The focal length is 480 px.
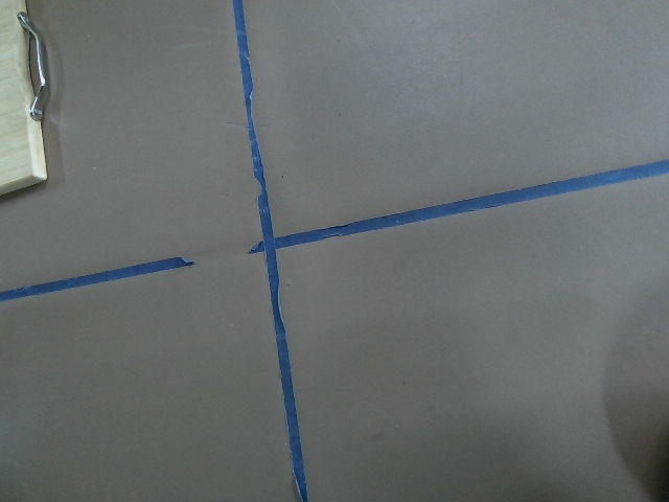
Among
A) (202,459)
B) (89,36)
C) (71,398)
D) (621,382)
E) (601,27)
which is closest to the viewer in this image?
(621,382)

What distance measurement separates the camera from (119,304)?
1.490 feet

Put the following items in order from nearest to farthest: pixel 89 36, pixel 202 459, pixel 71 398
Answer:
pixel 202 459, pixel 71 398, pixel 89 36

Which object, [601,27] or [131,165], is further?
[131,165]

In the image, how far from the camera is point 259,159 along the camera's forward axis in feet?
1.43

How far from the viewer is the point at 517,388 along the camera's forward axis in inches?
14.58

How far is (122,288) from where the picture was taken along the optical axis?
1.493 ft

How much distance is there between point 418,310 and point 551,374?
11.0cm

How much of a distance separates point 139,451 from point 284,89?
1.156ft

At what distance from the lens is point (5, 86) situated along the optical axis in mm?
487

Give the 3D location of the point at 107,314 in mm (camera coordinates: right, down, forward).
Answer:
(-216, 61, 457)

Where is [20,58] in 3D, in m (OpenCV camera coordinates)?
(-0.322, -0.196, 0.491)

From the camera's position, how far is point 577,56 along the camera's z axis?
1.249 feet

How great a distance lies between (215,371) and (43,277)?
206 mm

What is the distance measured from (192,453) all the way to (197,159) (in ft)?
0.87

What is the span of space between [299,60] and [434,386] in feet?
1.00

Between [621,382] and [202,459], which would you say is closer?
[621,382]

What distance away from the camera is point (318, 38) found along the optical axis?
43.2 cm

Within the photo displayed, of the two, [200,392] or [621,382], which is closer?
[621,382]

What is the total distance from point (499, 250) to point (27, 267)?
44.8 centimetres

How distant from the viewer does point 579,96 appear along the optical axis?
0.38 meters

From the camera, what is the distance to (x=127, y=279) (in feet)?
1.49

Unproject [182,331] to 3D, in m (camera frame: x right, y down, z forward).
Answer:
(-0.139, 0.074, 0.437)
